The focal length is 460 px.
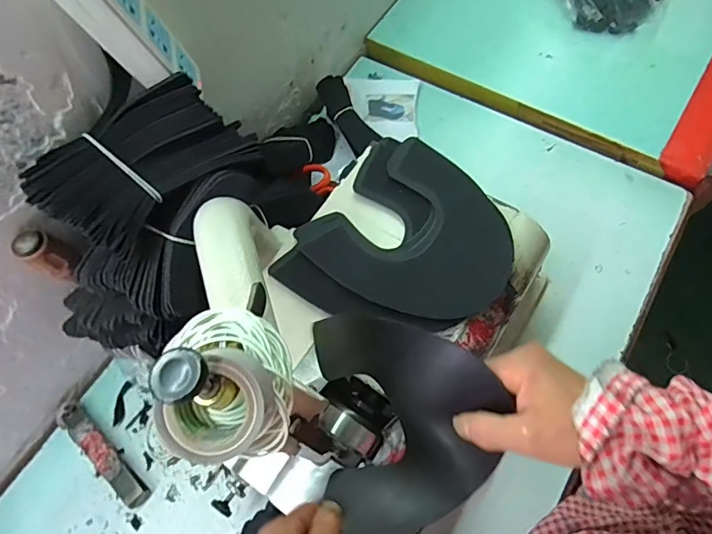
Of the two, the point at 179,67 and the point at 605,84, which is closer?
the point at 179,67

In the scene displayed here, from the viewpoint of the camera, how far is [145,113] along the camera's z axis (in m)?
0.421

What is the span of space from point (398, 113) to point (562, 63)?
0.259m

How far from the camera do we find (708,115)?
0.593 metres

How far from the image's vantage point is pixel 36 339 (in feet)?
1.700

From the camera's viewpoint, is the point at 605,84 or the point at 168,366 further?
the point at 605,84

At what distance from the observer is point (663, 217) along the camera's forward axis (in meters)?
0.563

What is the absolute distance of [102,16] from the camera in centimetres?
36.1

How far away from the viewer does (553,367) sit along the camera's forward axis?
0.951ft

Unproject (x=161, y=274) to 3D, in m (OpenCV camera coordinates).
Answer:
(-0.177, 0.007, 0.443)

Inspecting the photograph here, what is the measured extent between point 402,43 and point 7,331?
0.654 metres

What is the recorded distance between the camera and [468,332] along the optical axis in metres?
0.412

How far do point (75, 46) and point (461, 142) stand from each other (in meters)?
0.449

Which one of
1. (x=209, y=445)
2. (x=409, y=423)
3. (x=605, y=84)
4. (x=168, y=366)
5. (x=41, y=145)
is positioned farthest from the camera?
(x=605, y=84)

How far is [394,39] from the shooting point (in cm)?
75.3

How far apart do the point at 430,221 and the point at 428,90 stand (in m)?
0.331

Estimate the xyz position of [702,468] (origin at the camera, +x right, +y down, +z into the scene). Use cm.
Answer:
(20.7, 12.0, 25.7)

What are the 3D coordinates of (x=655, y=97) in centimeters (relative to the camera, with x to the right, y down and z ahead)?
(42.5, -24.0, 61.5)

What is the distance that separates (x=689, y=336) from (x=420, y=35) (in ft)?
3.464

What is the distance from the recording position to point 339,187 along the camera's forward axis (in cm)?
48.5

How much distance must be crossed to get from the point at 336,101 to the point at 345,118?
1.51 inches

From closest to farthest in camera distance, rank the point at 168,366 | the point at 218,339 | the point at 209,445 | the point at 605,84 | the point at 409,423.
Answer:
the point at 168,366
the point at 209,445
the point at 218,339
the point at 409,423
the point at 605,84
